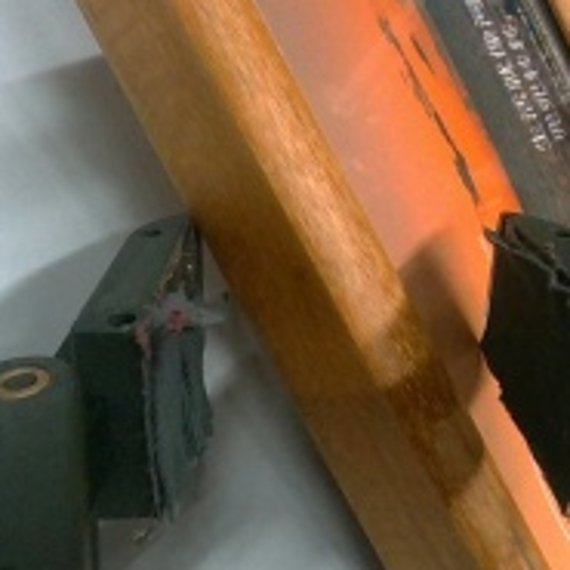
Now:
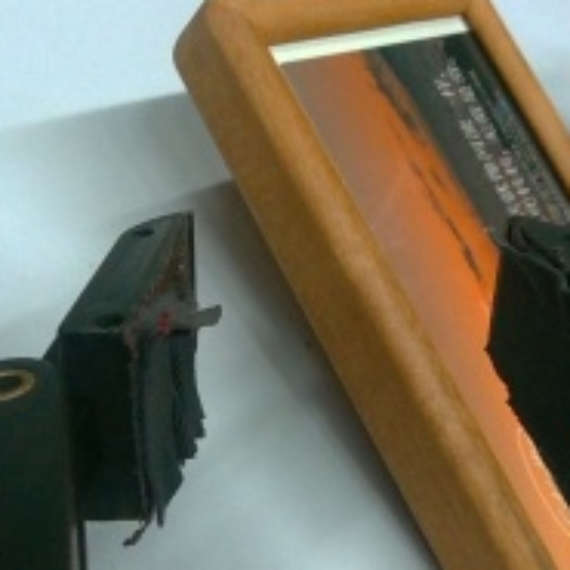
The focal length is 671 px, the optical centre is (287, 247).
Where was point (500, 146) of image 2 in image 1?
[503, 8]
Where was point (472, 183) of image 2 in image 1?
[467, 59]
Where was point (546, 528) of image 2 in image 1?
[563, 559]
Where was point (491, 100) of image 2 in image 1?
out of view
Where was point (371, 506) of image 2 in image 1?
[318, 527]
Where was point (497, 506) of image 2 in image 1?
[508, 555]
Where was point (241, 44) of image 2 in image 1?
out of view
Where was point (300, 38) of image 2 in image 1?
out of view
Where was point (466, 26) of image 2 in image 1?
out of view
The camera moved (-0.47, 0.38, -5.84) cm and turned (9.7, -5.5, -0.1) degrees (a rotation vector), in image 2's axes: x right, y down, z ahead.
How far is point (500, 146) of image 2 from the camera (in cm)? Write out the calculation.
Match in image 1: (503, 8)
Lens distortion: small
Without the rotation = (503, 8) rotated by (-9.7, 5.5, 0.1) degrees = (565, 124)
Parallax in x = 565 - 500 = 65 px
Pixels from centre = 565 - 287 = 278 px
Depth = (focal length × move right - pixels from centre × move ahead) / parallax = (671 × (-0.47) - 278 × (-5.84)) / 65 = (-315.37 - (-1623.52)) / 65 = 1308.15 / 65 = 20.1 cm
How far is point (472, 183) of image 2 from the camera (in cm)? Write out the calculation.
Match in image 1: (467, 59)
Lens distortion: small
Without the rotation = (467, 59) rotated by (-9.7, 5.5, 0.1) degrees = (531, 174)
Parallax in x = 531 - 472 = 59 px
Pixels from centre = 531 - 287 = 244 px
Depth = (focal length × move right - pixels from centre × move ahead) / parallax = (671 × (-0.47) - 244 × (-5.84)) / 59 = (-315.37 - (-1424.96)) / 59 = 1109.59 / 59 = 18.8 cm
